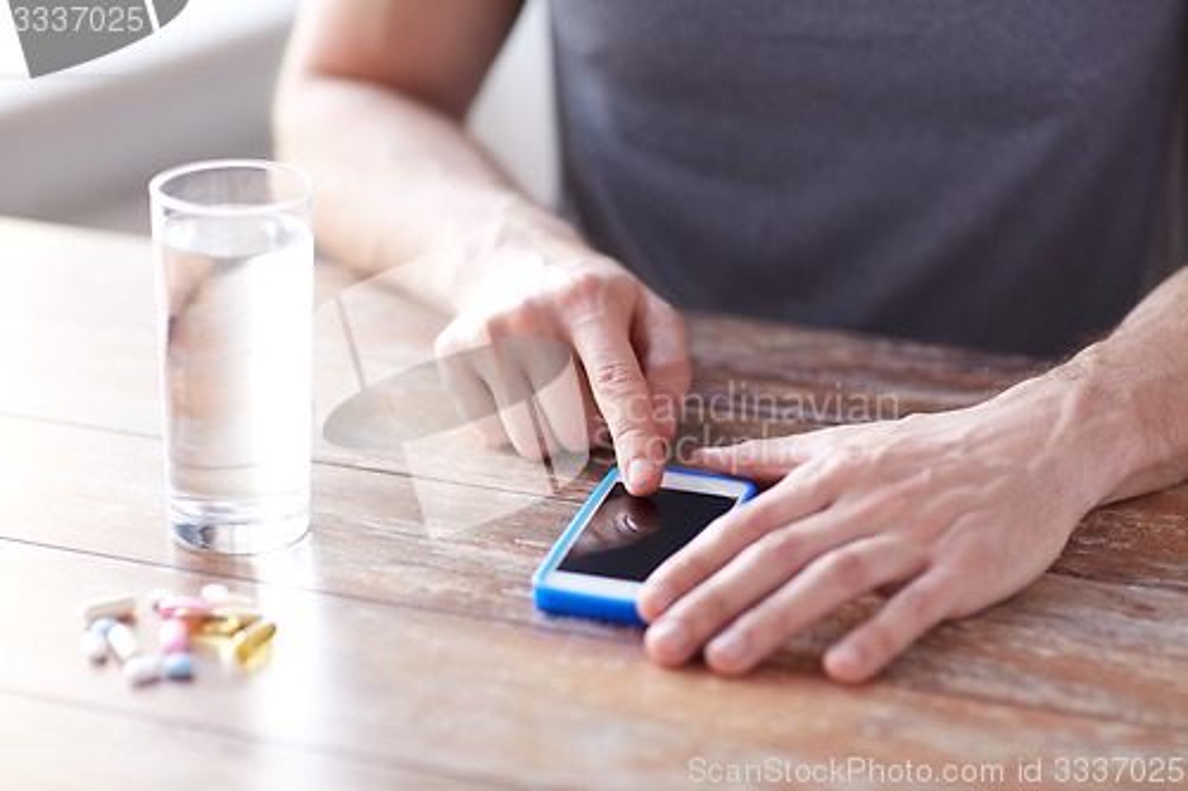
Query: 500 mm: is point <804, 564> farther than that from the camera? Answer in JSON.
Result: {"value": true}
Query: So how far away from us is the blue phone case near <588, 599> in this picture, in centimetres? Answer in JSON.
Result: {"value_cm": 88.2}
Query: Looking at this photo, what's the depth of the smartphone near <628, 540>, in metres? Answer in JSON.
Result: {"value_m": 0.920}
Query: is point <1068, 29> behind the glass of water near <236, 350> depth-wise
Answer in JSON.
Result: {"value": true}
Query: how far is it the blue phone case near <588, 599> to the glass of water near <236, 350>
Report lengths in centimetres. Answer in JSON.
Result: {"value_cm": 16.0}
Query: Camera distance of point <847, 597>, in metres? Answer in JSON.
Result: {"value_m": 0.874}
